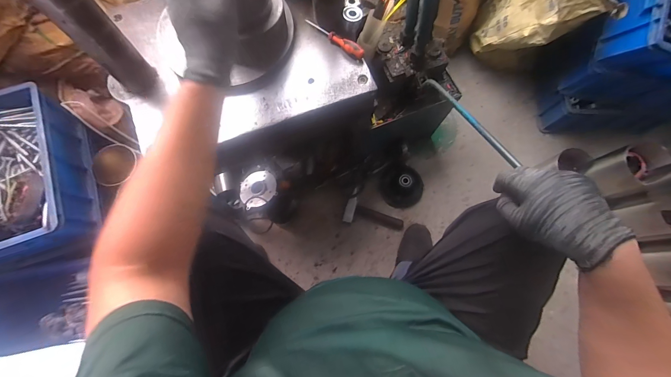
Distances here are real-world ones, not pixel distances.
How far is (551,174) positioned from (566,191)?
38 millimetres

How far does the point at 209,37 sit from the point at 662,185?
3.084 ft

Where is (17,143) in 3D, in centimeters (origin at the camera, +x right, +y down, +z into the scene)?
(-83.4, -11.9, 78.6)

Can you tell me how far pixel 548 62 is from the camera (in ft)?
3.344

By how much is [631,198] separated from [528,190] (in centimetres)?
63.6

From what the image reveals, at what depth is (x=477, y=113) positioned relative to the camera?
1206mm

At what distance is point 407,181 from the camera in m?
0.964

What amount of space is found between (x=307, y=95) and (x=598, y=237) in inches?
19.43

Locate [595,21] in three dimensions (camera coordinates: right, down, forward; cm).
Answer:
(70.8, -45.5, 81.6)

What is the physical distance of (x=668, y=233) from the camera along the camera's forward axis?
708 mm

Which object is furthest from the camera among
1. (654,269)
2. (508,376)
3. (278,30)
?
(654,269)

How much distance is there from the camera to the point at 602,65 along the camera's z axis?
0.820 metres

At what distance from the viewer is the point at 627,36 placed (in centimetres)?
76.9

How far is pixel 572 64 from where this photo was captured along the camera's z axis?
93.3 cm

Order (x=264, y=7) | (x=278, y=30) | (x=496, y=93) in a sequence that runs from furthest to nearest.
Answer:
(x=496, y=93)
(x=278, y=30)
(x=264, y=7)

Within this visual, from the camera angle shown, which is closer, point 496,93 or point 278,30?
point 278,30

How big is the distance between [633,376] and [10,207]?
1.163m

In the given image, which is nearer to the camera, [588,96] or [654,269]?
[654,269]

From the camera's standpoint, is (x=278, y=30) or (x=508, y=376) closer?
(x=508, y=376)

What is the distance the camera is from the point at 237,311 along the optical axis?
516mm

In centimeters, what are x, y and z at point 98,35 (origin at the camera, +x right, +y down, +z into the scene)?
(-36.8, -23.7, 46.5)

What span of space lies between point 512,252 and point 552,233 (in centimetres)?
19.3

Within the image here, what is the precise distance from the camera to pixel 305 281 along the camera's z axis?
0.938 m
